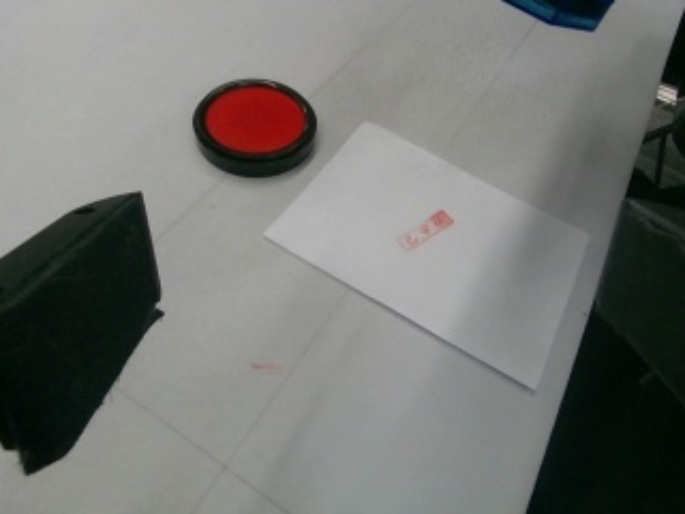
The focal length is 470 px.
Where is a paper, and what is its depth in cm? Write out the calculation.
Pixel: (401, 225)
Opposite edges: (310, 183), (562, 312)
Size in pixels = sqrt((562 - 310)**2 + (312 - 183)**2) = 283 px
Real size ~ 14.7 cm
Distance = focal length * real size / size in pixels = 470 * 14.7 / 283 = 24.4 cm
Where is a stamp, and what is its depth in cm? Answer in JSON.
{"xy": [439, 219], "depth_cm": 25.5}
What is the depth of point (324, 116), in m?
0.29
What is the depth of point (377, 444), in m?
0.19
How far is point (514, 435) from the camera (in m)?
0.20
